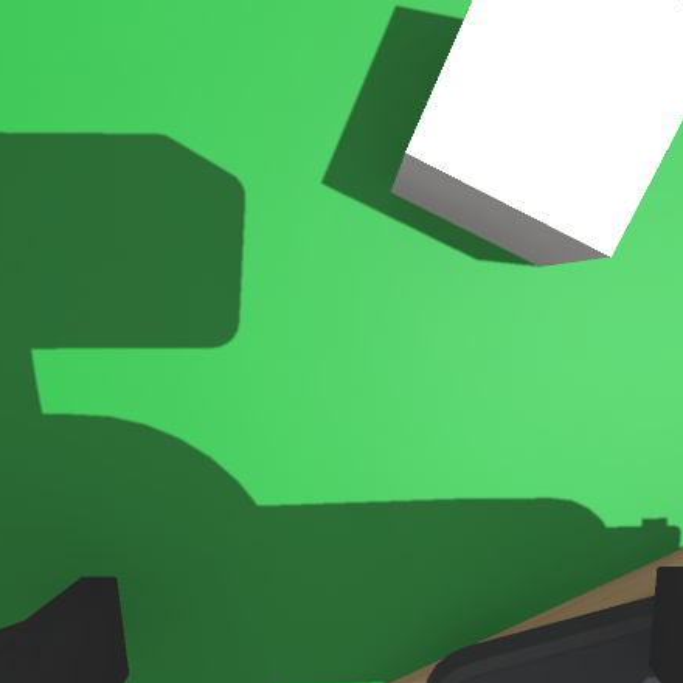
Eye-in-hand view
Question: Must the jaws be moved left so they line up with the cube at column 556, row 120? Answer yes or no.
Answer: No

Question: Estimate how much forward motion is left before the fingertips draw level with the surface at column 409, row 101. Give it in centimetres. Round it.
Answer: Roughly 1 cm

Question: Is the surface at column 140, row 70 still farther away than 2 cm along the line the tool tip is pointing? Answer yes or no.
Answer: No

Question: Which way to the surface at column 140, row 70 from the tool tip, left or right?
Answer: Left

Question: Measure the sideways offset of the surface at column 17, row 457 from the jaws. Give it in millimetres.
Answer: Left 65 mm

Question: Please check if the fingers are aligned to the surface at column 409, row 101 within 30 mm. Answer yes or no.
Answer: No

